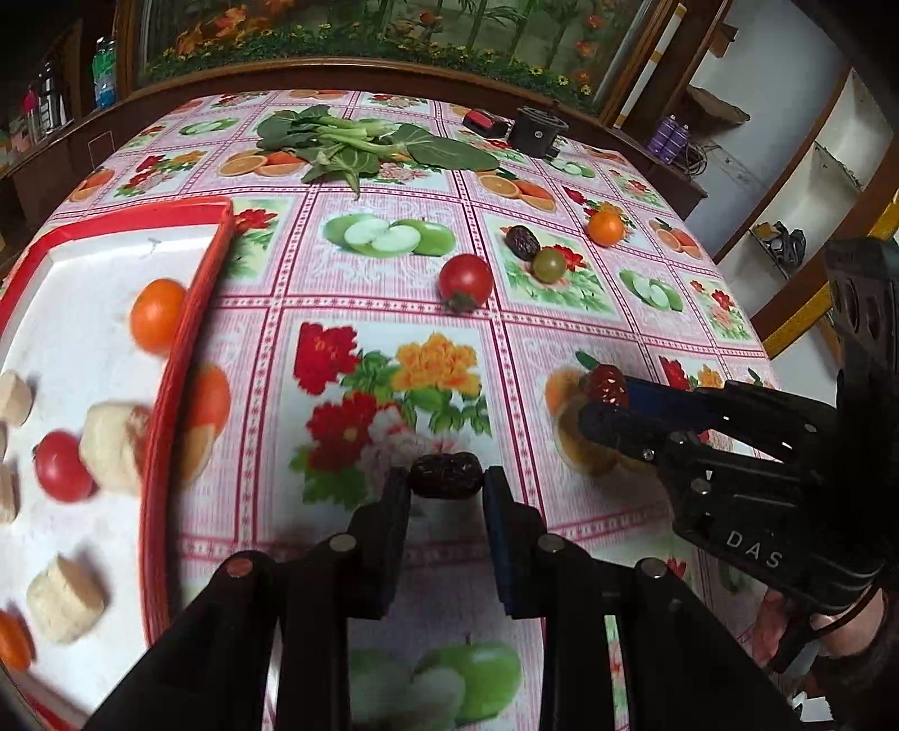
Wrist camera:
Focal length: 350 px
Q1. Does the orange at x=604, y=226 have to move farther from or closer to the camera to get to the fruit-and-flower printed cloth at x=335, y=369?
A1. closer

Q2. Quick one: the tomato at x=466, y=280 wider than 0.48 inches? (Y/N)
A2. Y.

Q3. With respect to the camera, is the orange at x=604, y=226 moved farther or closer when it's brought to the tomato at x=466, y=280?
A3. closer

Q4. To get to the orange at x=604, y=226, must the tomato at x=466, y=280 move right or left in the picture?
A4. right

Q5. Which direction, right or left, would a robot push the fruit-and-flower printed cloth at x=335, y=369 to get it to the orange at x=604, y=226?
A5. right

